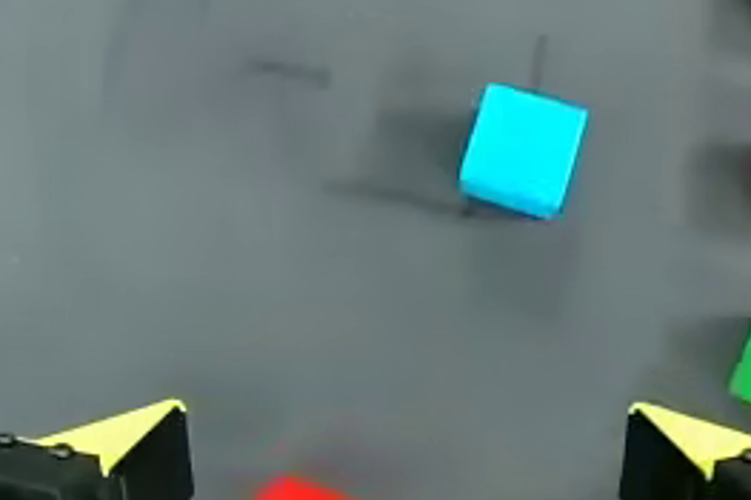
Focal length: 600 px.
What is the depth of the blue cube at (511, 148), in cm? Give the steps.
Physical span ~ 2.9 cm
Edges: (472, 137), (571, 165)
Apparent span = sqrt((571 - 472)**2 + (165 - 137)**2) = 103 px
Distance = focal length * physical span / apparent span = 600 * 2.9 / 103 = 16.9 cm
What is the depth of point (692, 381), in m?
0.180
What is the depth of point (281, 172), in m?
0.208
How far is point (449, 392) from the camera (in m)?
0.190
